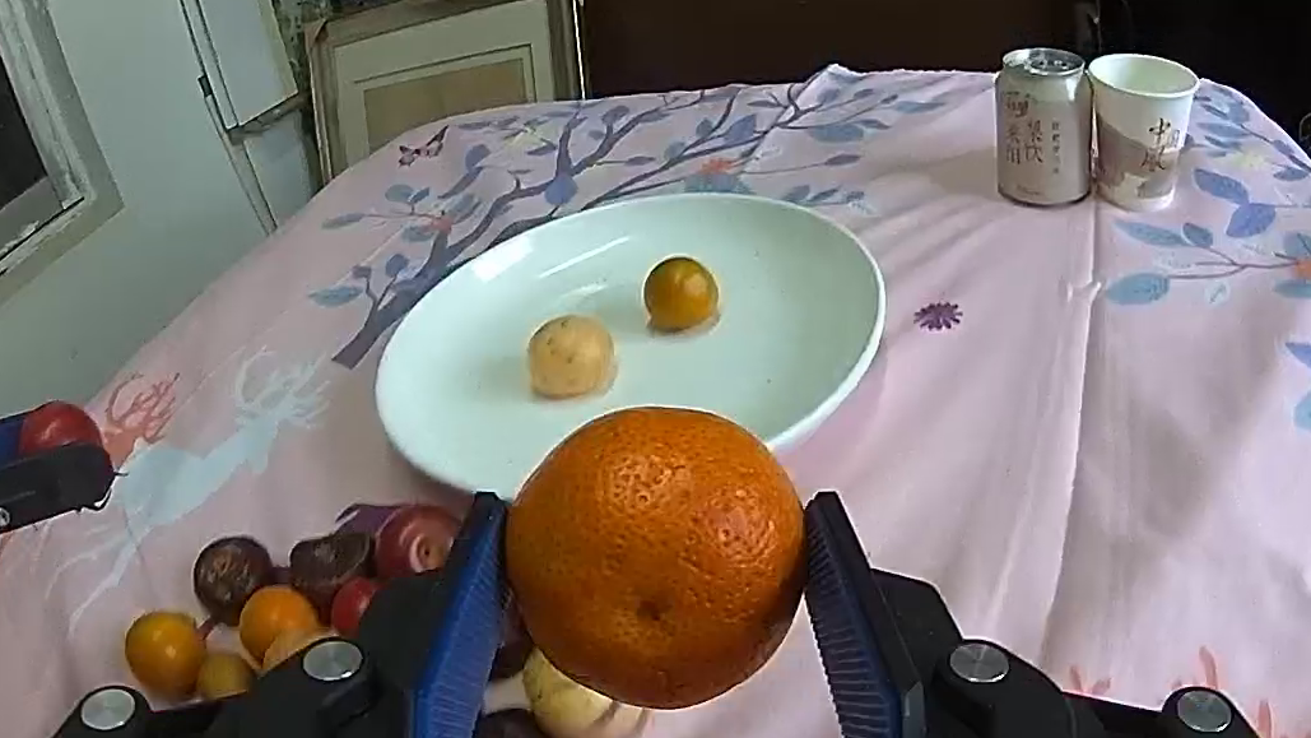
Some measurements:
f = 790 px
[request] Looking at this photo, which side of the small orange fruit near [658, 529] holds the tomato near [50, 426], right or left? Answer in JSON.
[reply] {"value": "left"}
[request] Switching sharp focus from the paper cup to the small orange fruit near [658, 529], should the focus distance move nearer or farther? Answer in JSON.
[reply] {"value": "nearer"}
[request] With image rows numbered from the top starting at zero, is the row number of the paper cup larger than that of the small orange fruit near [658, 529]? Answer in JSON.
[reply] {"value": "no"}
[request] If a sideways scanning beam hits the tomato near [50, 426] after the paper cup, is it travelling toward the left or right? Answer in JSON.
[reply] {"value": "left"}
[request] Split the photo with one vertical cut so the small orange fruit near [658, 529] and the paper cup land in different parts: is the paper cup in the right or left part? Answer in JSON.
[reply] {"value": "right"}
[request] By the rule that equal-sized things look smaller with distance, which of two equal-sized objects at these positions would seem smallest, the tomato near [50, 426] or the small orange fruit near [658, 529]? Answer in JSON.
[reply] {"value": "the tomato"}
